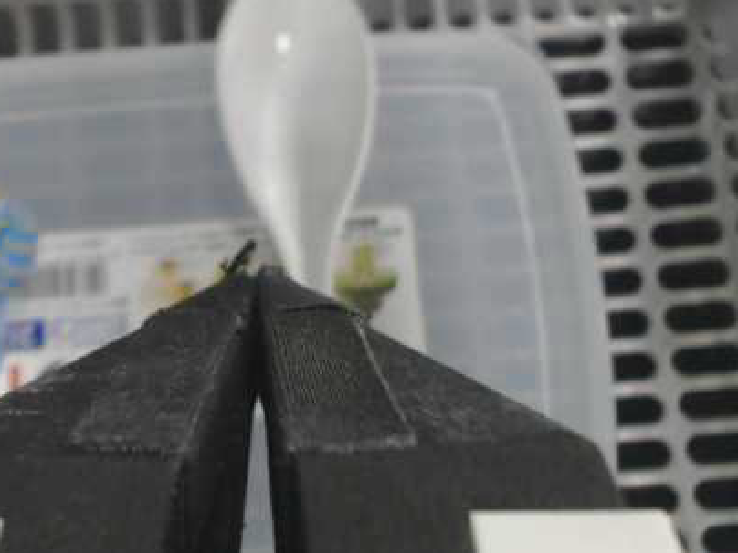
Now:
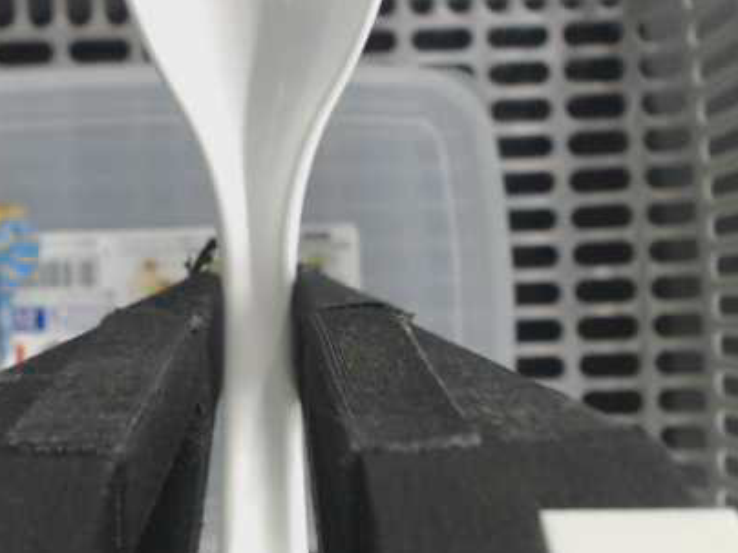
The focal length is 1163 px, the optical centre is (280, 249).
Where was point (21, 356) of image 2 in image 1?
[16, 376]
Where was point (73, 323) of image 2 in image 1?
[79, 337]
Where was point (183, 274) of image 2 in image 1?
[215, 276]
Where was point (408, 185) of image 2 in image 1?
[465, 164]
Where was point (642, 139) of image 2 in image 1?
[722, 142]
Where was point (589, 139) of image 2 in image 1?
[664, 148]
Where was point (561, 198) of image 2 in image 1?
[638, 215]
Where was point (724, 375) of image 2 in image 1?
out of view
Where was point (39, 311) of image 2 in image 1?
[37, 324]
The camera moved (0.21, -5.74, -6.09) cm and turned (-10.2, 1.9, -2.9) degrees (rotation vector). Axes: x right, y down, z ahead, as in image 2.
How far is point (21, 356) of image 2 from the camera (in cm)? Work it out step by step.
In image 1: (16, 376)
Lens distortion: small
Without the rotation = (16, 376) rotated by (10.2, -1.9, 2.9) degrees = (-25, 154)
Disparity in y = 154 − 356 = -202 px
Pixels from centre = 154 − 249 = -95 px
Depth = (focal length × move down − pixels from centre × move ahead) ÷ disparity = (1163 × (-5.74) − (-95) × (-6.09)) ÷ (-202) = (-6675.62 − 578.55) ÷ (-202) = -7254.17 ÷ (-202) = 35.9 cm
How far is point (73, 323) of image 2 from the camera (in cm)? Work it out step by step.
In image 1: (79, 337)
Lens distortion: small
Without the rotation = (79, 337) rotated by (10.2, -1.9, 2.9) degrees = (39, 118)
Disparity in y = 118 − 323 = -205 px
Pixels from centre = 118 − 249 = -131 px
Depth = (focal length × move down − pixels from centre × move ahead) ÷ disparity = (1163 × (-5.74) − (-131) × (-6.09)) ÷ (-205) = (-6675.62 − 797.79) ÷ (-205) = -7473.41 ÷ (-205) = 36.5 cm
